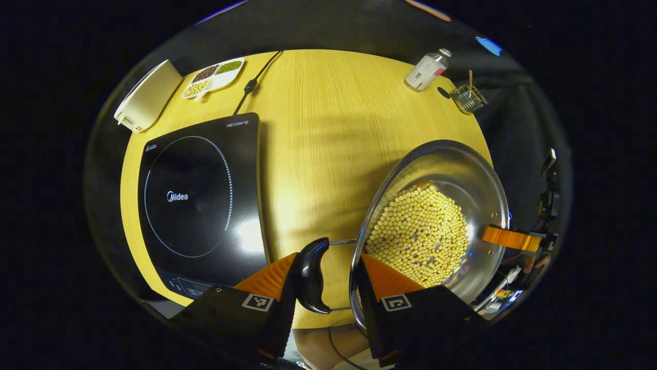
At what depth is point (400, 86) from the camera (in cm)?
30.9

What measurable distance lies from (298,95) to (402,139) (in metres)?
0.218

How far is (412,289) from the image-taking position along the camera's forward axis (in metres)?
0.073

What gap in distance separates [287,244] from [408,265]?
17.5 centimetres

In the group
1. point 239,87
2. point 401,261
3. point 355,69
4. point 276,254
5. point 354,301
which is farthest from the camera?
point 355,69

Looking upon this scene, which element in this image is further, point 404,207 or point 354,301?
point 404,207

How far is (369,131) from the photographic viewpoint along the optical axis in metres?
0.272

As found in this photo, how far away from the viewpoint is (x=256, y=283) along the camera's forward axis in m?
0.084

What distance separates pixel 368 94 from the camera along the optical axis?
28.5 centimetres

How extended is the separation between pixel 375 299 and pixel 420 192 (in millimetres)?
177

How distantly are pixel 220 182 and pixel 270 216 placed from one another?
9.1 cm

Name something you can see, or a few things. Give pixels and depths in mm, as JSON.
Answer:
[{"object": "cooktop", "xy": [197, 198], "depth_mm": 173}]

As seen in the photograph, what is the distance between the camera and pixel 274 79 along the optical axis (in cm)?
26.0

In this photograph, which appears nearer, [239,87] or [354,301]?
[354,301]

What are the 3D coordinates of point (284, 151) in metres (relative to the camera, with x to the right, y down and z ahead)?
(-0.069, -0.065, 0.246)

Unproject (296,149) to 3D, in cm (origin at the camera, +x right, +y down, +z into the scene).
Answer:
(-5.1, -6.9, 24.9)

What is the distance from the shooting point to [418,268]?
170mm

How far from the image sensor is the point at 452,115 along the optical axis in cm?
33.7
